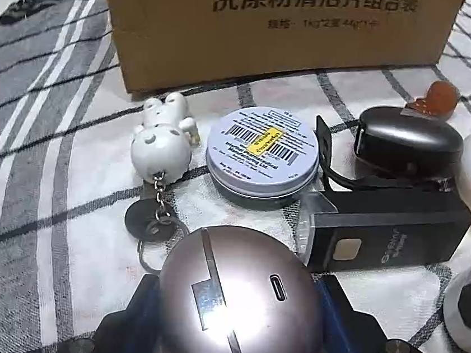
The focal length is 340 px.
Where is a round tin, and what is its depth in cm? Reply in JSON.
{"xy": [262, 157], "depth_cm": 14.0}
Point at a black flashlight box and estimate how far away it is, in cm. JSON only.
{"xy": [382, 230], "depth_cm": 11.2}
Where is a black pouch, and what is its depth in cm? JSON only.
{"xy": [407, 145], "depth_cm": 12.8}
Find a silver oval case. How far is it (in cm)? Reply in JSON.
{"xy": [239, 319], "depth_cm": 9.1}
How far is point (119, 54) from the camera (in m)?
0.17
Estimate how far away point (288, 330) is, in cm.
9.1
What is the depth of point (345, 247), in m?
0.12
